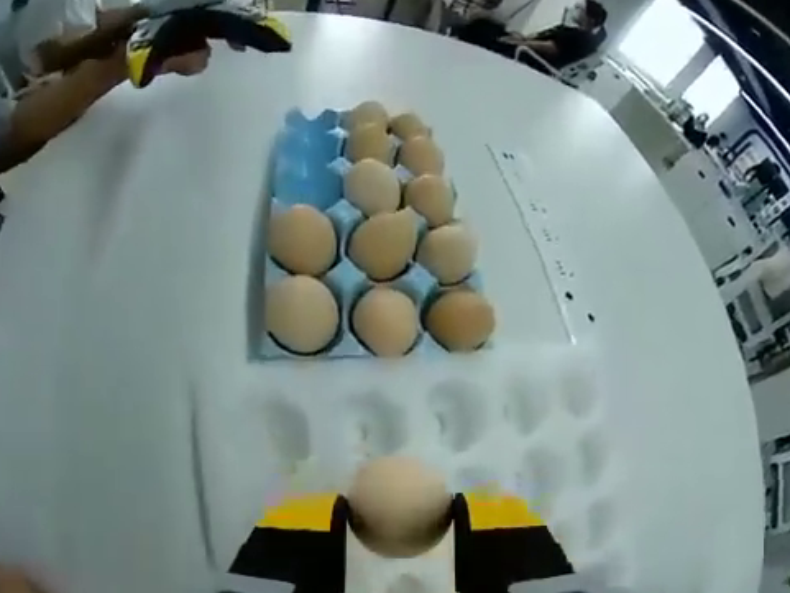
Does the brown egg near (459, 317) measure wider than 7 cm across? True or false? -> false
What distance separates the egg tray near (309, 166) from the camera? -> Looks like 0.241 m.
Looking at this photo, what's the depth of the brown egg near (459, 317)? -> The brown egg near (459, 317) sits about 0.211 m away.
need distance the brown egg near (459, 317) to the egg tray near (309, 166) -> That's roughly 0.164 m.
